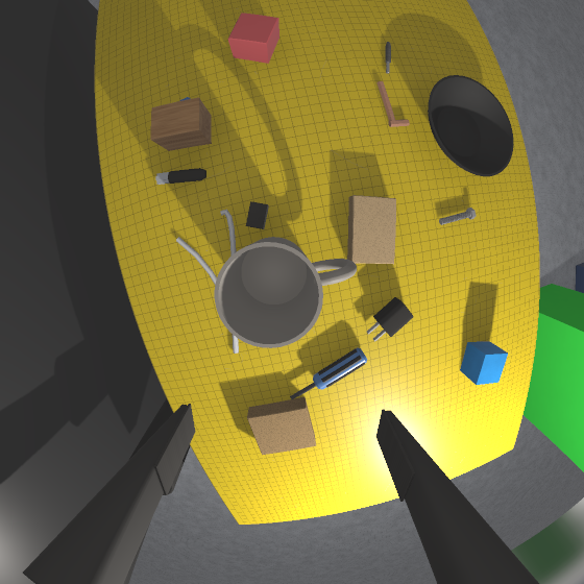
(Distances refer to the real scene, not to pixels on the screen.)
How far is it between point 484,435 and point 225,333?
1.542ft

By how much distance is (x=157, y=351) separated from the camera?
32.7 centimetres

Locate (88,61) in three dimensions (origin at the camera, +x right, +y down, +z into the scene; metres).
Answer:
(-0.683, -0.774, 0.554)

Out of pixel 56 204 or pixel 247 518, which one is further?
pixel 56 204

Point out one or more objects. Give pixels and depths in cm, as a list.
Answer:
- screwdriver [336,371]: 31.4 cm
- plug [181,176]: 27.1 cm
- mug [274,291]: 31.0 cm
- charger [391,318]: 29.6 cm
- block [257,215]: 27.3 cm
- box [371,229]: 28.0 cm

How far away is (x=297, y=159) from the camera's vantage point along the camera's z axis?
28.2 cm

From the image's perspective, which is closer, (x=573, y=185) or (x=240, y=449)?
(x=240, y=449)

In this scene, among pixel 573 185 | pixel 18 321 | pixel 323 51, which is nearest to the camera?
pixel 323 51

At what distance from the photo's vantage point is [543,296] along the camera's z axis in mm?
952

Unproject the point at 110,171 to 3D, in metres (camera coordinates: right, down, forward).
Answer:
(-0.220, -0.146, 0.275)

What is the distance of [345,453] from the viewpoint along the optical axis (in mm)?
371

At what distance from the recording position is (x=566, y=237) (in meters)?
1.001

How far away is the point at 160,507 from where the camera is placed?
51.70 inches

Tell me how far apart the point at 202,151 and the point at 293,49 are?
166mm

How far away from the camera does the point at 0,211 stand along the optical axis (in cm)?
32.2

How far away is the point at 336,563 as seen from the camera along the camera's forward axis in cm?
152.9

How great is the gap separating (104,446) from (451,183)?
2.698 feet

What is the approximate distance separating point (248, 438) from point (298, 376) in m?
0.123
